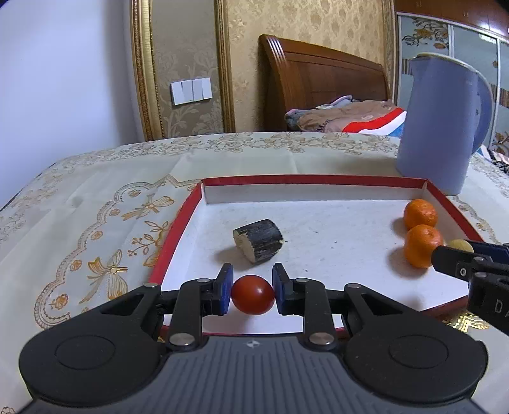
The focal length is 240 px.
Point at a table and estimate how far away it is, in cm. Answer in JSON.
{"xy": [95, 191], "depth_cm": 36.0}
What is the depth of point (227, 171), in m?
0.387
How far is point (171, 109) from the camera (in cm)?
81.2
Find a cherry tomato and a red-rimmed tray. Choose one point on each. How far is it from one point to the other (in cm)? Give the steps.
Cherry tomato: pixel (252, 295), depth ≈ 13.1 cm
Red-rimmed tray: pixel (318, 180), depth ≈ 28.8 cm
Offset across the image ≈ 11.9 cm
Depth offset = 28.8 - 13.1 = 15.7 cm
Straight-line distance = √(offset across the image² + depth offset²) = √(11.9² + 15.7²) = 19.7 cm
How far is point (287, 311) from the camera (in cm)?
10.1
